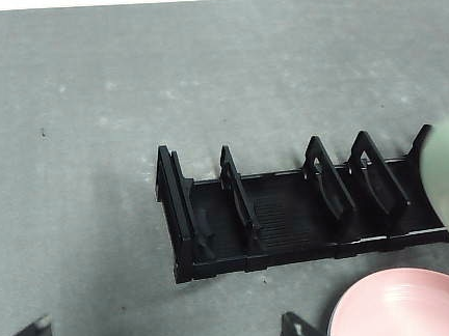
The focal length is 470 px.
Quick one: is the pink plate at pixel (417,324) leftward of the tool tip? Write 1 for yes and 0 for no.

0

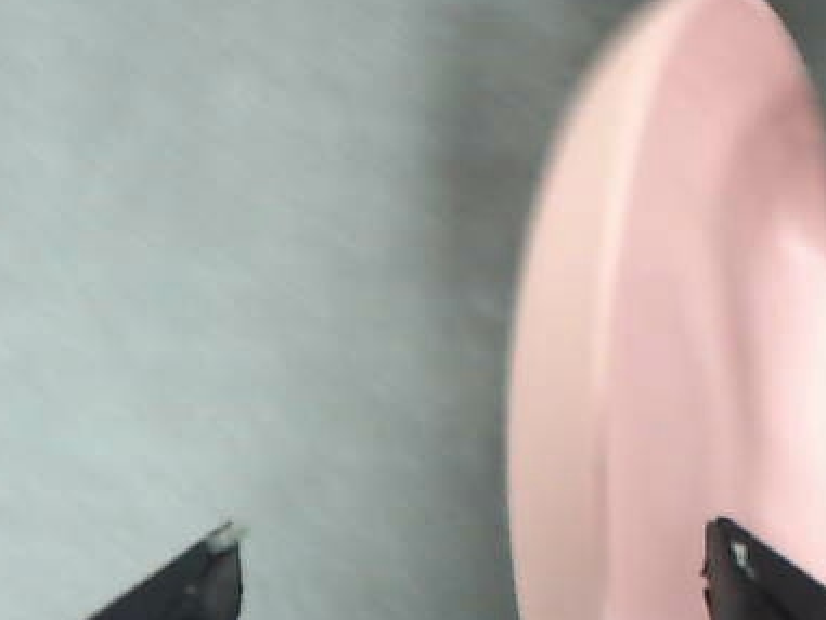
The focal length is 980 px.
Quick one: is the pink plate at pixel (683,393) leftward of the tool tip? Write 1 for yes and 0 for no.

0

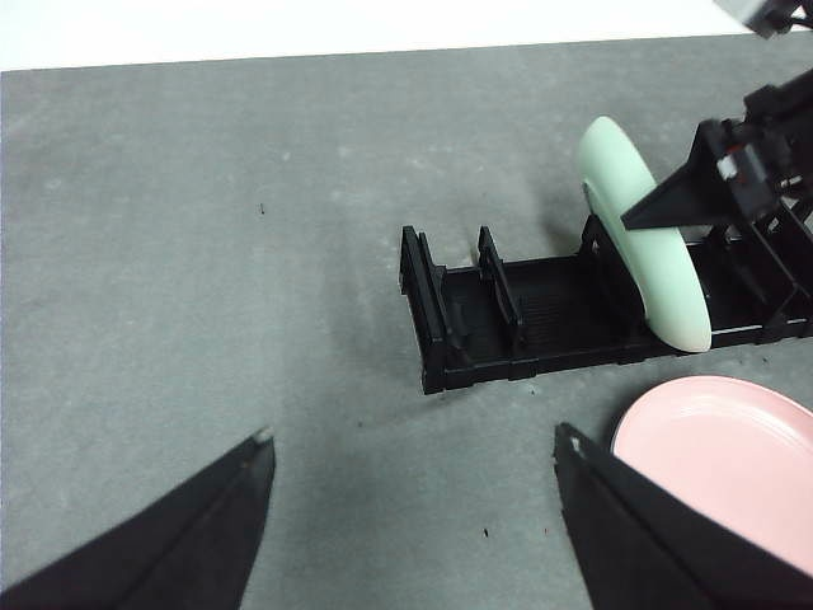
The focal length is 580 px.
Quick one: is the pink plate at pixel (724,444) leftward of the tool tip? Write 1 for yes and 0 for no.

0

